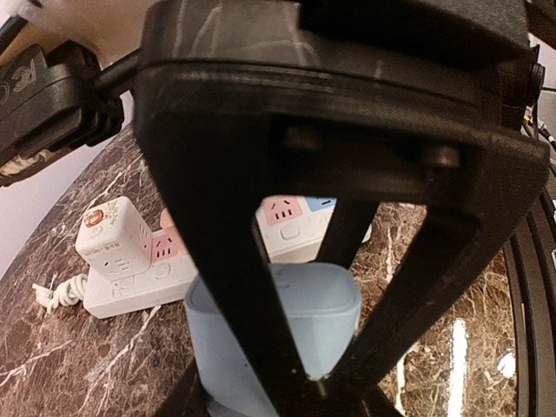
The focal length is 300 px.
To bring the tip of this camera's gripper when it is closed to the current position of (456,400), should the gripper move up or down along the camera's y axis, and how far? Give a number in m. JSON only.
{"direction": "down", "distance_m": 0.083}

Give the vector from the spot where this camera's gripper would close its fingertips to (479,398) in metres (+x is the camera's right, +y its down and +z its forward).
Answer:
(0.149, 0.083, 0.056)

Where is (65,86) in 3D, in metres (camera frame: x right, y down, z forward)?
(-0.053, -0.032, 0.060)

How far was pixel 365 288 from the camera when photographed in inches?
9.45

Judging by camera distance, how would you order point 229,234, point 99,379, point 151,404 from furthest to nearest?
1. point 99,379
2. point 151,404
3. point 229,234

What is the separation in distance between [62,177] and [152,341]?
1.545 feet

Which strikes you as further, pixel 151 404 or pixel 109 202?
pixel 109 202

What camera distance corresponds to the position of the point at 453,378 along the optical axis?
166 millimetres

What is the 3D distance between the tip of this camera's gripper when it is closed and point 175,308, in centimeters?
20.4

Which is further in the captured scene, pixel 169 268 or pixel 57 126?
pixel 169 268

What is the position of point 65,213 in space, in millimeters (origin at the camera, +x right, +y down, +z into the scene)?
(-367, 7, 447)

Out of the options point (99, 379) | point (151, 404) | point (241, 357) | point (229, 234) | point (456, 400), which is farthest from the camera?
point (99, 379)

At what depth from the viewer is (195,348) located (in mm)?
66

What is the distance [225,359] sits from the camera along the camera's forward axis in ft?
0.202

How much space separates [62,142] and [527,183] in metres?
0.116

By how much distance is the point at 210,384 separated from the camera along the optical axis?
0.216ft

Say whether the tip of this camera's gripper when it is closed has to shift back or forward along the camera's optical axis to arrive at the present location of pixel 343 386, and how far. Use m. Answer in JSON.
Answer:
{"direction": "back", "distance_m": 0.036}

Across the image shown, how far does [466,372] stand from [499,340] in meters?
0.039

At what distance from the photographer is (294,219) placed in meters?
0.274

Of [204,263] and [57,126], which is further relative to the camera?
[57,126]

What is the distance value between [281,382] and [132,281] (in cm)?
25.3

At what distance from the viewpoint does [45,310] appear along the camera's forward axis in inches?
11.77

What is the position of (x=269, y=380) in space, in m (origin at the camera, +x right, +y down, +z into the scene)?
(0.000, 0.035, 0.054)

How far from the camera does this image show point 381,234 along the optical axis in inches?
10.77

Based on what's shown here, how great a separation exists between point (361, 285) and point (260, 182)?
232 mm

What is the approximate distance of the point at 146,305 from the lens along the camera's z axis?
0.268 meters

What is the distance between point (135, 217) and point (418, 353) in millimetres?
275
